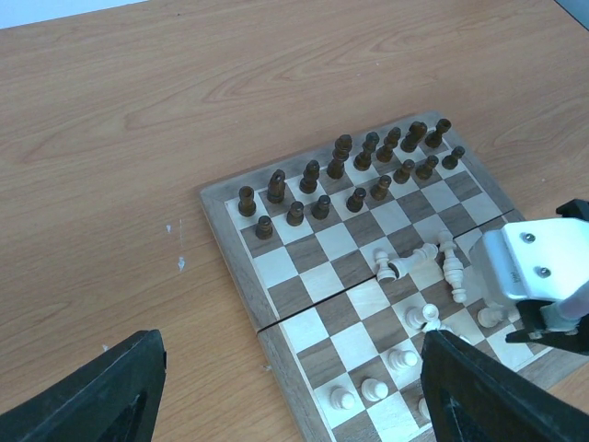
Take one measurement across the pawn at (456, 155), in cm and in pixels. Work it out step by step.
Actual span ≈ 2.7 cm
Endpoints: (444, 168), (464, 148)
Apparent span = √((464 - 444)² + (168 - 148)²) = 28 px
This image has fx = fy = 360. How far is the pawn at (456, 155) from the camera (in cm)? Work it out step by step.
Distance = focal length · actual span / apparent span = 360 · 2.7 / 28 = 34.7 cm
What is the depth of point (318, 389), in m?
0.28
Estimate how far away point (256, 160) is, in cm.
39.2
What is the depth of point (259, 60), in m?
0.46
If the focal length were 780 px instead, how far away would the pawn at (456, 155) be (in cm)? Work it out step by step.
Distance = focal length · actual span / apparent span = 780 · 2.7 / 28 = 75.2 cm
